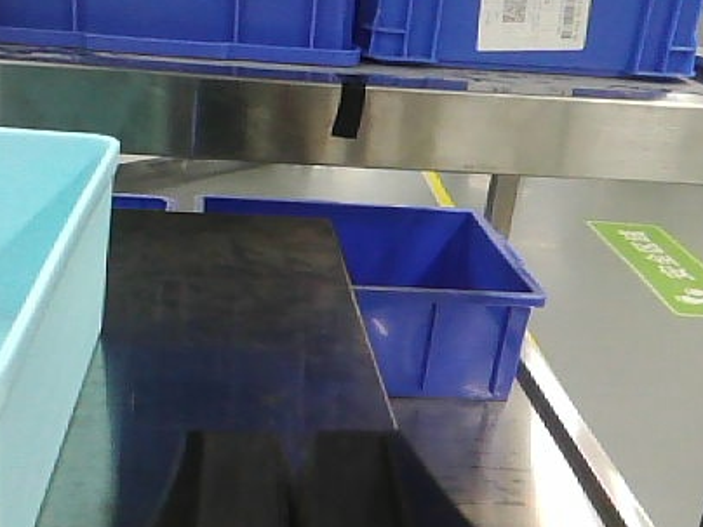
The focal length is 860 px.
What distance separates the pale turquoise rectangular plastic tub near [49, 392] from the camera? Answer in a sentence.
The pale turquoise rectangular plastic tub near [49, 392] is at a depth of 30 centimetres.
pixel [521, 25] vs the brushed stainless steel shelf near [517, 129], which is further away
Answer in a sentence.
Of the pair pixel [521, 25] and the brushed stainless steel shelf near [517, 129], the one farther out is pixel [521, 25].
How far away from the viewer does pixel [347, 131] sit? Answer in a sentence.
From the lens, pixel [347, 131] is about 60 centimetres away.
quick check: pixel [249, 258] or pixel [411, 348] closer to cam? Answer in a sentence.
Comparing pixel [249, 258] with pixel [411, 348], the nearer to the camera is pixel [249, 258].
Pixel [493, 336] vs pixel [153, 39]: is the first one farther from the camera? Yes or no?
Yes
